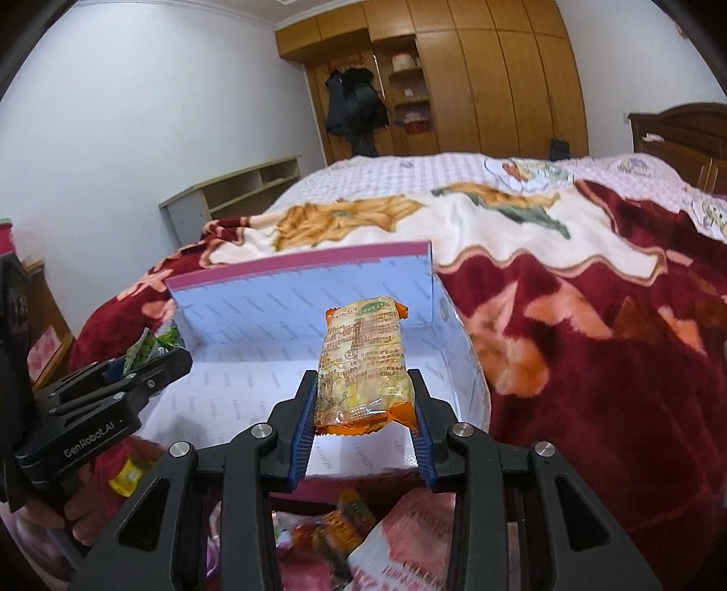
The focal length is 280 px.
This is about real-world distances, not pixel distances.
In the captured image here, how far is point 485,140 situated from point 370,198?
223.3cm

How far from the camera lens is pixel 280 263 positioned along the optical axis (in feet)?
0.783

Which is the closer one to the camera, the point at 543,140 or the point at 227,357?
the point at 227,357

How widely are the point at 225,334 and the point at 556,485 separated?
0.317m

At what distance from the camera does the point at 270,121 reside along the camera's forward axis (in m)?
2.135

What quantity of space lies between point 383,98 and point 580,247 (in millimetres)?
3193

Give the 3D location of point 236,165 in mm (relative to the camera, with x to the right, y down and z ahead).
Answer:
(-999, -1106, 1837)

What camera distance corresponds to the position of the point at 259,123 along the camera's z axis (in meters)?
2.004

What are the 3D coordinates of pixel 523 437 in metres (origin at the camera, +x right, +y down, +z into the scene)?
(0.101, 0.083, 0.143)

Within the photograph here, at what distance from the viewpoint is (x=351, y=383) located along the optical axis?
0.363ft

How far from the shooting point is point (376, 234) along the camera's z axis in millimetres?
445

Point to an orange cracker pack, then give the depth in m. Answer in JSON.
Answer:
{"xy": [364, 364], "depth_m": 0.117}

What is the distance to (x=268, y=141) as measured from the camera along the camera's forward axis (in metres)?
2.164

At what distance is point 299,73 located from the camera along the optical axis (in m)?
2.458

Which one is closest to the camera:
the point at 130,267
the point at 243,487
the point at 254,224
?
the point at 243,487

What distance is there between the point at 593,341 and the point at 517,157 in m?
2.792

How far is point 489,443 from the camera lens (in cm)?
6.9

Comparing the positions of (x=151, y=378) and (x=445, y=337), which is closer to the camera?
(x=151, y=378)
